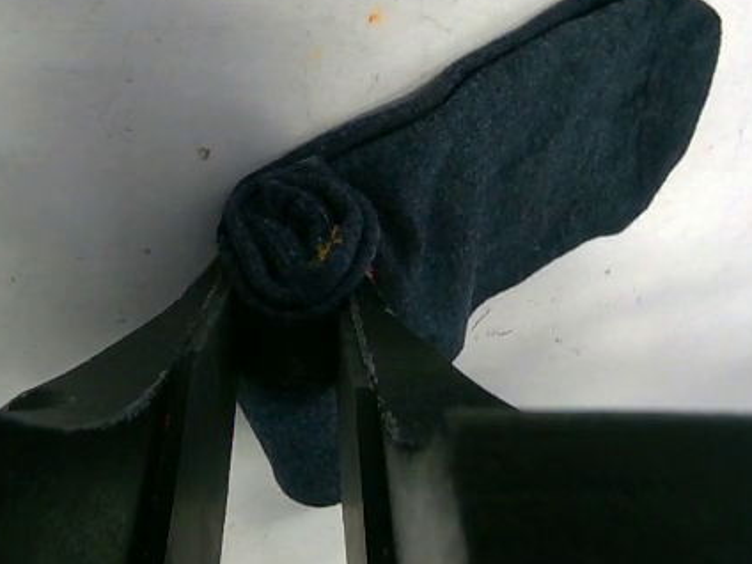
**Question:** Suppose the navy sock at (532, 160) leans over sideways onto the tight roll at (297, 236). Which side of the navy sock at (532, 160) should be propped, left or right, camera's view?
[A] left
[B] right
**Answer:** [A] left

**Question:** Would nudging the camera rightward bring the navy sock at (532, 160) closer to the middle of the view?
[A] no
[B] yes
**Answer:** [B] yes

